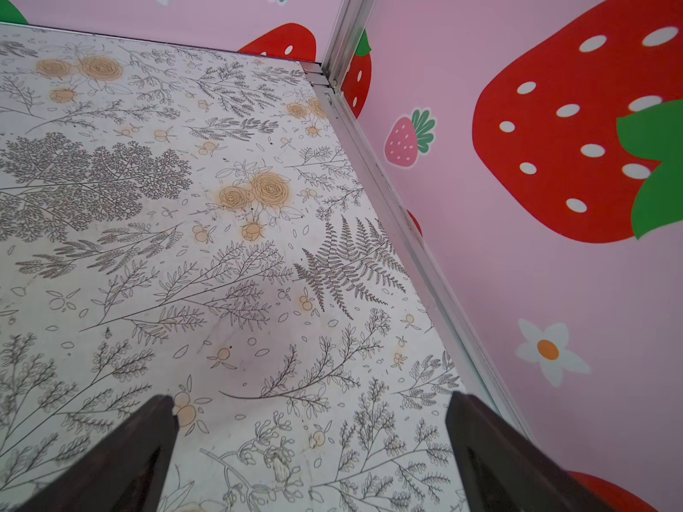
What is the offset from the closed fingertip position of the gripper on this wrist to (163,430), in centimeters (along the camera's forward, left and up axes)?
(-1.1, 4.5, -0.2)

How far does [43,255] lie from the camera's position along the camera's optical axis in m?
0.187

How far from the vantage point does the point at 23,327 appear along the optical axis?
164 millimetres

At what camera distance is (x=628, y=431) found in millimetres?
272

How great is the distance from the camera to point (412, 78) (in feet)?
1.257

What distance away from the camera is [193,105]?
318 millimetres

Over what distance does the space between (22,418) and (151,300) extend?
8.9 centimetres

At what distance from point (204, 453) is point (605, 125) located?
0.364 meters

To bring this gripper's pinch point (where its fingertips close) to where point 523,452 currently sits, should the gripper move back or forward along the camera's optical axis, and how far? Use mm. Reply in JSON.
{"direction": "back", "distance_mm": 22}

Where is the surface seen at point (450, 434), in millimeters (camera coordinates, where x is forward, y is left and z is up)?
(102, -36, -56)

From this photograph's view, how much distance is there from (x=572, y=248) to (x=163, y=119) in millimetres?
416

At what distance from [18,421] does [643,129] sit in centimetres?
44.1

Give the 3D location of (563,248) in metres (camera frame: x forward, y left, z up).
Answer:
(0.280, -0.195, 0.007)

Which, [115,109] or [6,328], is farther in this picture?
[115,109]

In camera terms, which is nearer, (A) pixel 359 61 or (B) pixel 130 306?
(B) pixel 130 306

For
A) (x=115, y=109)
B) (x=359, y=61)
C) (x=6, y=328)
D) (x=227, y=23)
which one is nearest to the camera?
(x=6, y=328)

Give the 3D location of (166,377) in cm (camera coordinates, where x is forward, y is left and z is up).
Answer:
(18.7, 12.1, -7.8)

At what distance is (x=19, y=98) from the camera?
0.768ft

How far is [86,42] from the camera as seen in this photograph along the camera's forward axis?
0.297 metres

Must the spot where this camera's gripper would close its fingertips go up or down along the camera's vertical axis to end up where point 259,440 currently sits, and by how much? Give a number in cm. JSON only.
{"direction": "down", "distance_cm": 6.9}

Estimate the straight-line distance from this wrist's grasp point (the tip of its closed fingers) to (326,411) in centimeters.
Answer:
14.2

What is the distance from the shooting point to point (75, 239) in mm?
201

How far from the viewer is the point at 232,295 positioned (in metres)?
0.234

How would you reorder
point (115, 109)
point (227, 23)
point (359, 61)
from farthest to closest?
point (359, 61) → point (227, 23) → point (115, 109)

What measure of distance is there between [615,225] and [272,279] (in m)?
0.279

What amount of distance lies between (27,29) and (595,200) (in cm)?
57.9

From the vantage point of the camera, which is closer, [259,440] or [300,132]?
[259,440]
